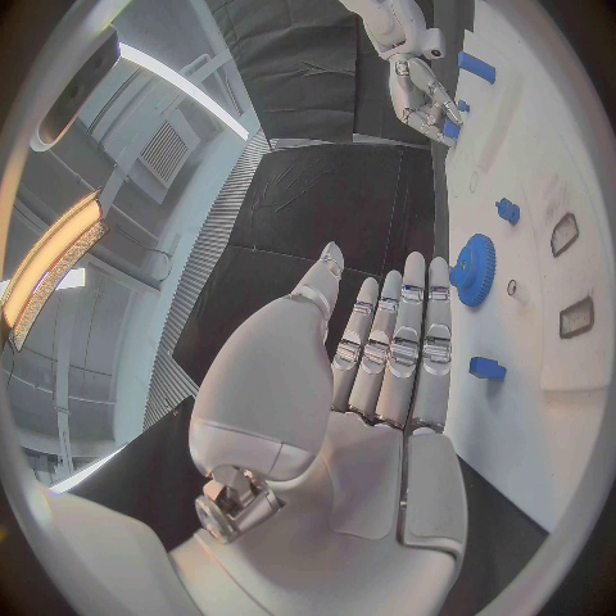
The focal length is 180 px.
Can you tell me which is farther away, pixel x=212, y=173 or pixel x=268, y=209?
pixel x=212, y=173
distance camera pixel x=220, y=236
In millimetres, please. Just the number.
1193
For pixel x=272, y=118 and pixel x=189, y=220, whose distance to the camera is larger?
pixel x=189, y=220
What is the distance between the camera and pixel x=327, y=116 (millimetres)? Just the number.
821
